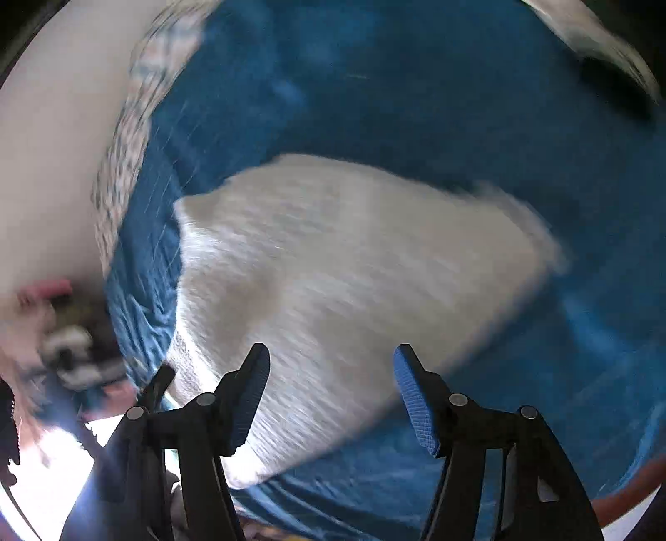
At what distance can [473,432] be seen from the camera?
6.0 centimetres

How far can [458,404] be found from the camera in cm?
7.3

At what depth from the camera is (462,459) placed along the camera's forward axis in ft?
0.170

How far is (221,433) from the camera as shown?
2.56 inches

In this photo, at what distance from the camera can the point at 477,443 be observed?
5.6 centimetres

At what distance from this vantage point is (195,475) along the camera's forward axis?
4.5cm

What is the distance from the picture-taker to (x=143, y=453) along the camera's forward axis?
50 millimetres
